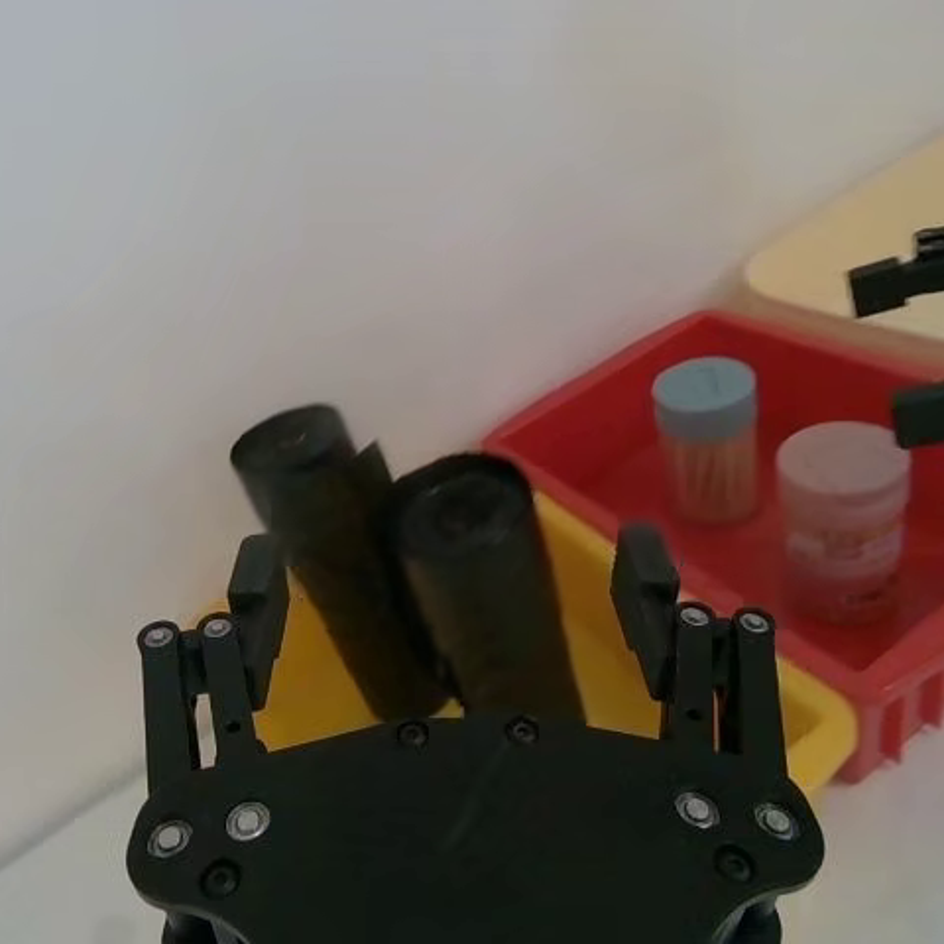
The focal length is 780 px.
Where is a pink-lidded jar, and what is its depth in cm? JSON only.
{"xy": [842, 471], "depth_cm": 31.5}
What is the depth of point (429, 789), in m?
0.108
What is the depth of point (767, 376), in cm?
44.1
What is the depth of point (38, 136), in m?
0.296
